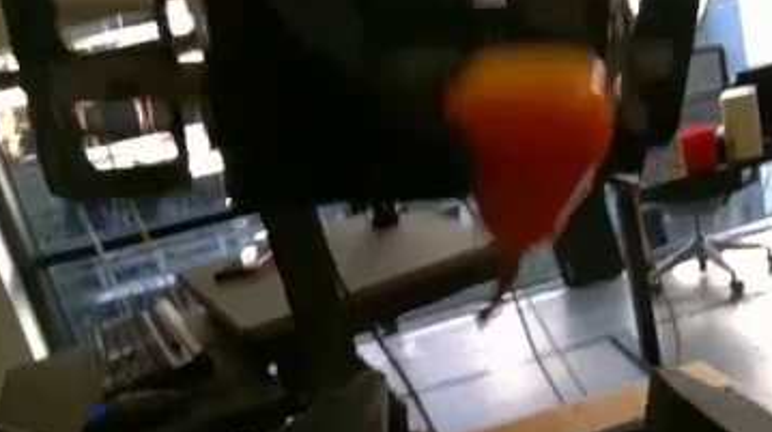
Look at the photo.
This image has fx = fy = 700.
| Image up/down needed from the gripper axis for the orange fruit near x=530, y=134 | Up |
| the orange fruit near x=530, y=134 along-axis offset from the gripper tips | 1.8 cm |
